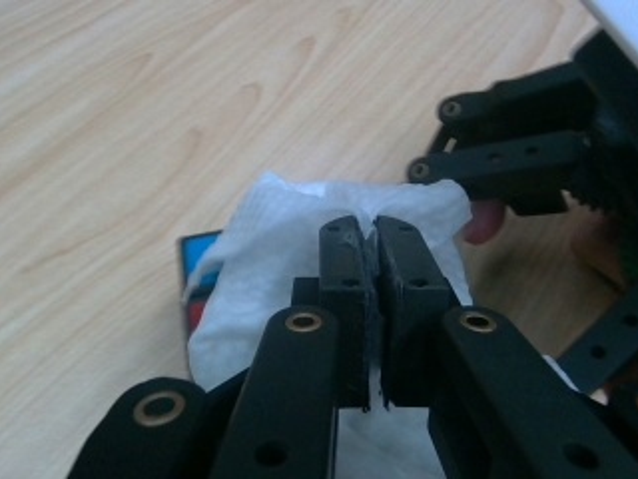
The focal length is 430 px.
Query: For this image, determine the depth of the surface at x=501, y=350. Measure in cm. Round it.
Result: 6 centimetres.
Query: For this image, determine the depth of the surface at x=250, y=152. Measure in cm. Round it.
Result: 21 centimetres.
Query: For this image, determine the depth of the surface at x=306, y=360. Measure in cm. Round it.
Result: 6 centimetres.
Query: For this image, determine the depth of the surface at x=571, y=164. Measure in cm. Round it.
Result: 12 centimetres.
